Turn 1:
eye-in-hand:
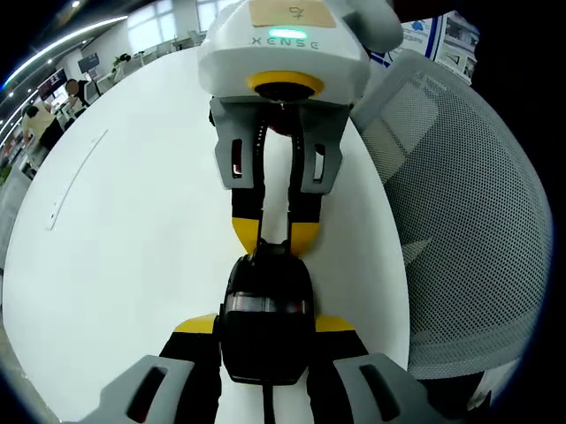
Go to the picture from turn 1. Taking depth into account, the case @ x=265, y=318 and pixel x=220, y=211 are 14.3 cm apart.
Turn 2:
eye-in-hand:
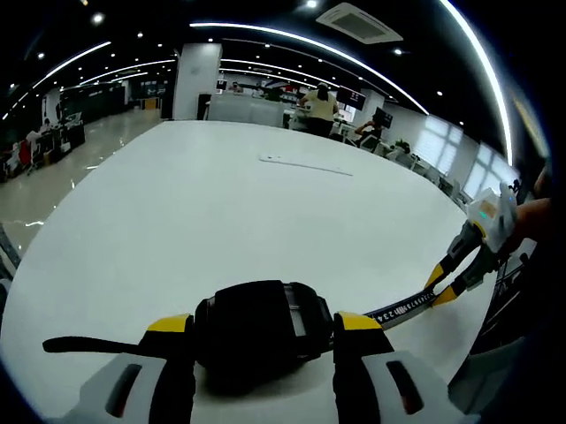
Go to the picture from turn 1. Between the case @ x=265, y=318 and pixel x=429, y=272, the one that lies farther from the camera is pixel x=429, y=272.
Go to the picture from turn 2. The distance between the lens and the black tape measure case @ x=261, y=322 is 7.4 cm.
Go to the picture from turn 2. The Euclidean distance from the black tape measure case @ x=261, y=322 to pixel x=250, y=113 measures 115.3 cm.
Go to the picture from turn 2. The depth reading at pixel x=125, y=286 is 14.0 cm.
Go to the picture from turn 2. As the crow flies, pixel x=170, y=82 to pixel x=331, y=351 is 598.4 cm.
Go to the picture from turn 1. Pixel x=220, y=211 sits 19.4 cm from the camera.
